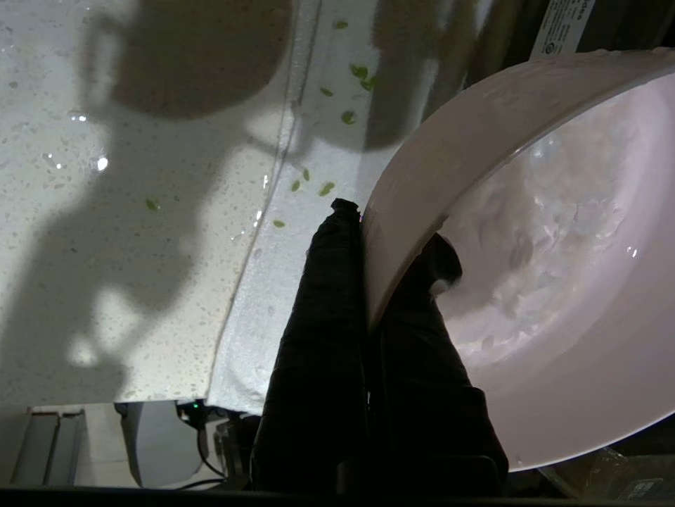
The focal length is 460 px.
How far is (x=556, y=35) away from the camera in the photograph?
0.249 meters

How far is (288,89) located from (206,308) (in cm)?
16.9

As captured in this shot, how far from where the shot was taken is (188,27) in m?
0.271

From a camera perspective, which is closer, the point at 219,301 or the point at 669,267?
the point at 669,267

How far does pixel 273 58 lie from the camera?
0.297 meters

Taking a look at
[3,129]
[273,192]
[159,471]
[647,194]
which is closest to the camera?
[647,194]

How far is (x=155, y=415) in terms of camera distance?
101.6cm

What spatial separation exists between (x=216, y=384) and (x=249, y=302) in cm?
7.7

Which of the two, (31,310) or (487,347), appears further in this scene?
(31,310)

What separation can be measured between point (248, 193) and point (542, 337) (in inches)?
8.51

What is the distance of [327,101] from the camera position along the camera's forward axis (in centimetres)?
32.4

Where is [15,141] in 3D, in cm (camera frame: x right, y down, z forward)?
(-18.5, -6.5, 25.6)

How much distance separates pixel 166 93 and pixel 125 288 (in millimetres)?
134

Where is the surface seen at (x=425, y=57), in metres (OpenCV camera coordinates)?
(0.064, -0.142, 0.336)

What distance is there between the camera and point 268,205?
0.334 m

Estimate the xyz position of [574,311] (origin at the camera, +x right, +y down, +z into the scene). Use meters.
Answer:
(0.090, 0.022, 0.177)

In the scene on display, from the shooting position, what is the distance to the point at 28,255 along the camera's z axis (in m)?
0.279

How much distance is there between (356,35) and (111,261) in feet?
0.742

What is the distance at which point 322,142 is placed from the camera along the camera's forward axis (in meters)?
0.334

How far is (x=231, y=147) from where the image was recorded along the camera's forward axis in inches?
12.13

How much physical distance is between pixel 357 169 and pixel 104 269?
196 millimetres

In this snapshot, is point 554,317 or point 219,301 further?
point 219,301

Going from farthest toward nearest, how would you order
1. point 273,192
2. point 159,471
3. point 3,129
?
point 159,471 → point 273,192 → point 3,129
